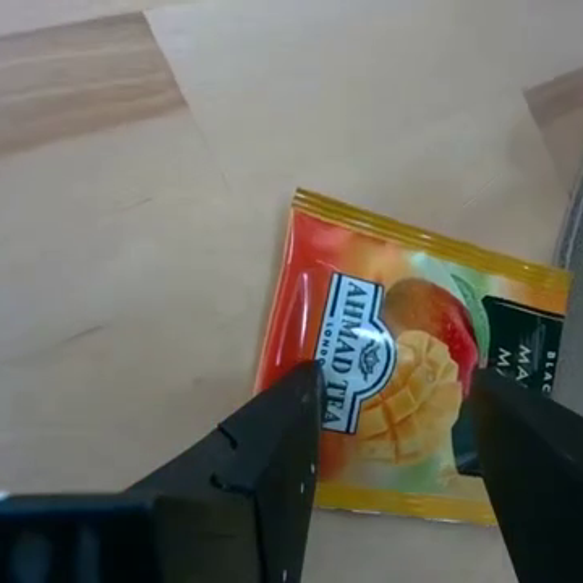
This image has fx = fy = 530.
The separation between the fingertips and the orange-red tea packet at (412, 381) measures 0.4 centimeters.
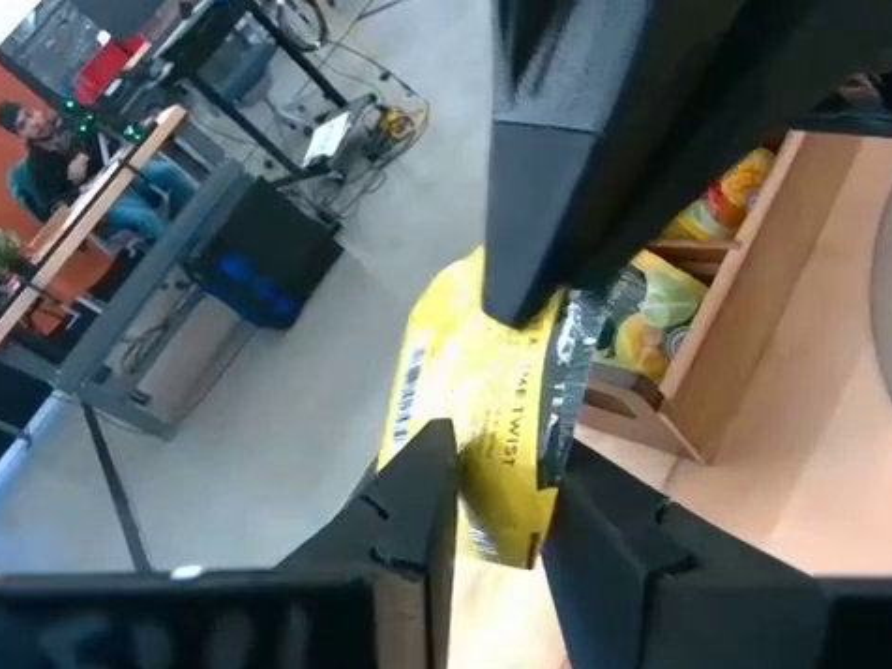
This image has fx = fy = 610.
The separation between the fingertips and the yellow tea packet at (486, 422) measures 0.9 centimeters.
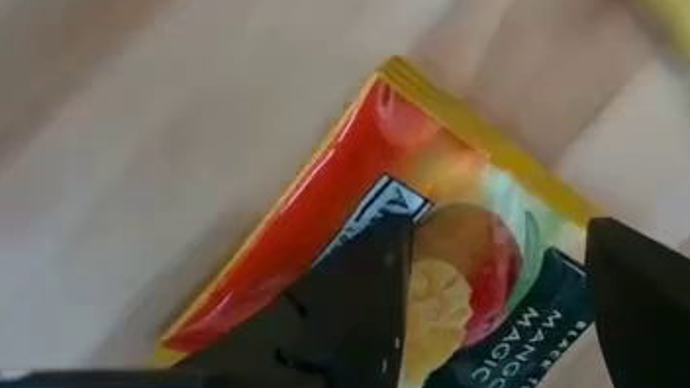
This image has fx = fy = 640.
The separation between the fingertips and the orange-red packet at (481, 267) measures 1.0 centimeters.
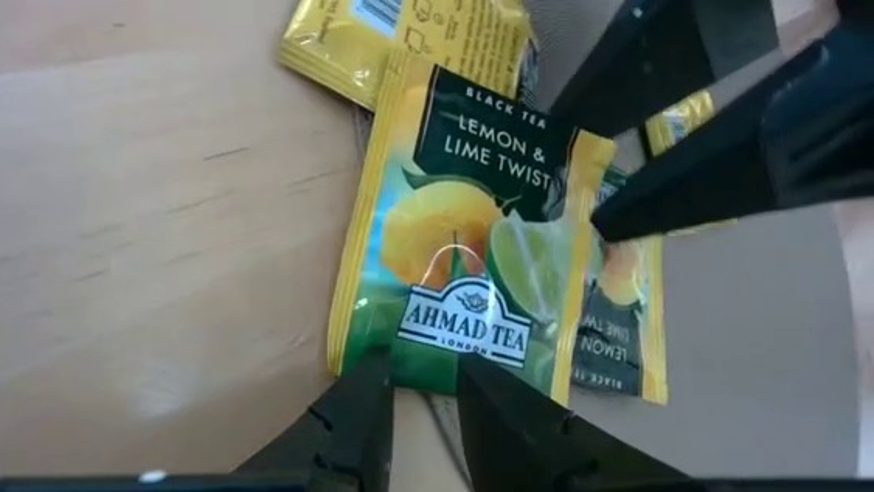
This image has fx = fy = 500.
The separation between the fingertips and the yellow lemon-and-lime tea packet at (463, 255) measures 2.6 centimeters.
